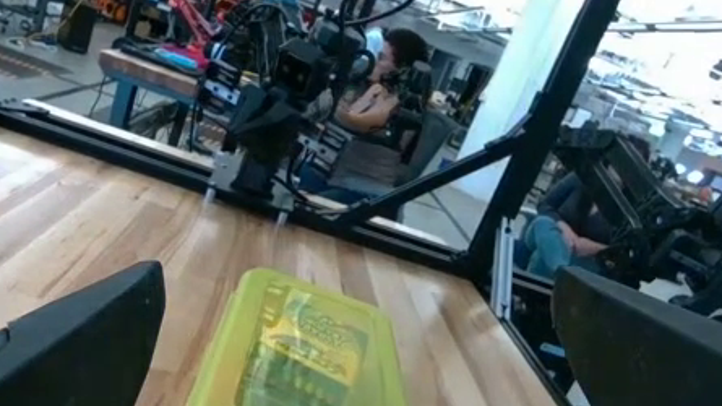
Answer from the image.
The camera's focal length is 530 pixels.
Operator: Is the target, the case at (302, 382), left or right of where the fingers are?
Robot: left
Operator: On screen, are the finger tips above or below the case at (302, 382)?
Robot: above
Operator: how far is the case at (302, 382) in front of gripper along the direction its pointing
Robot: 17.1 cm
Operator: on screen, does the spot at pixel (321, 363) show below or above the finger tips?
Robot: below
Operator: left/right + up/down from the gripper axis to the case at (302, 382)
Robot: left: 2.3 cm, then down: 16.3 cm
